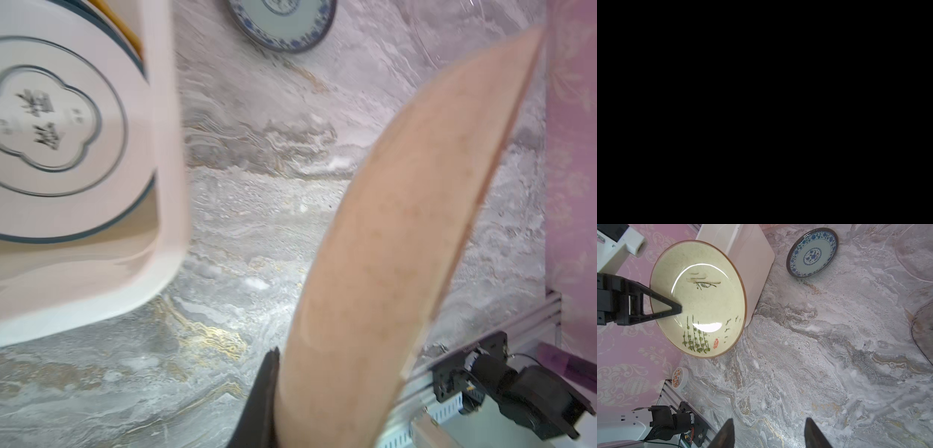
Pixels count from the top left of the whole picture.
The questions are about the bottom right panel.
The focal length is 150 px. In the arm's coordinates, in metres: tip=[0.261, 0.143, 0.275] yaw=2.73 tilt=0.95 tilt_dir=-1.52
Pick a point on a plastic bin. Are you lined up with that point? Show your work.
Plastic bin: at (750, 261)
Where the gripper would land, going straight down: (835, 410)
Offset right in the image: about -0.162 m
Offset up in the image: about 0.380 m
Image right, in the arm's axes = (cos(yaw), sin(yaw)) = (cos(2.73), sin(2.73)) = (-0.916, 0.400)
Image up, in the arm's axes = (-sin(yaw), cos(yaw)) = (-0.400, -0.916)
Move = offset right * image right + offset up * image up = -0.162 * (-0.916, 0.400) + 0.380 * (-0.400, -0.916) = (-0.004, -0.413) m
Goal = tip + move = (0.261, 0.143) + (-0.004, -0.413) = (0.257, -0.270) m
Length of the move = sqrt((-0.004)^2 + (-0.413)^2) = 0.413 m
Lined up (within 0.02 m)? 0.413 >= 0.02, so no
